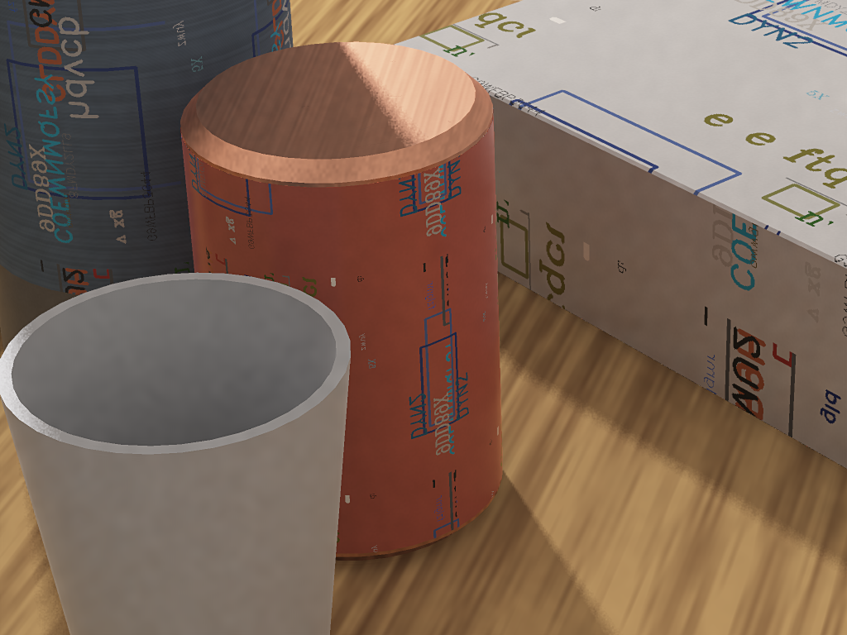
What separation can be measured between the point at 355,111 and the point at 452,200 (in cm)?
3.2

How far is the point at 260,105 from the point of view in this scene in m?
0.56

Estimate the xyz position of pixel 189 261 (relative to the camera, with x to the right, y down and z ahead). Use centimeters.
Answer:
(-6.1, -1.5, 62.7)

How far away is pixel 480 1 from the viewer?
900mm

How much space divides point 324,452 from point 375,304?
0.07 m

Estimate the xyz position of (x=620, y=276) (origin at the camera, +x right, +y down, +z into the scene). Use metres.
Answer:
(0.055, -0.011, 0.667)

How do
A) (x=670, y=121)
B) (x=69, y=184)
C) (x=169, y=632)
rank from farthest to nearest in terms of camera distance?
(x=670, y=121)
(x=69, y=184)
(x=169, y=632)

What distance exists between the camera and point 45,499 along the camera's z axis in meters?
0.49

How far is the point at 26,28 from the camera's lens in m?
0.60

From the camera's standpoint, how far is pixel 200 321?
0.53m

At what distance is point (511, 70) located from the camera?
70.0 cm

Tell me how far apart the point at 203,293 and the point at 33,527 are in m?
0.11

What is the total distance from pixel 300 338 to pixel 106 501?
0.07m

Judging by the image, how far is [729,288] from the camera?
630mm

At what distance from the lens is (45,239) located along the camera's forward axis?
2.055 ft

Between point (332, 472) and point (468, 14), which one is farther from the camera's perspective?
point (468, 14)

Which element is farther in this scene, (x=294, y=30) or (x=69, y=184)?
(x=294, y=30)
